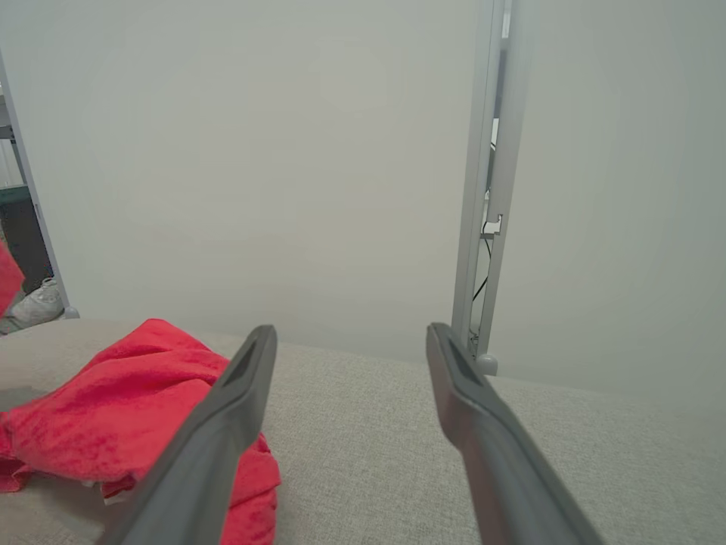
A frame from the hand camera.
shallower of point (559,327) and point (94,238): point (559,327)
point (649,319)/point (688,34) closer to camera: point (688,34)
range to point (725,241): 21 inches
point (544,226) distance to camera: 23 inches
range point (94,238) to point (544,226): 36 inches
estimated depth of point (292,185): 27 inches
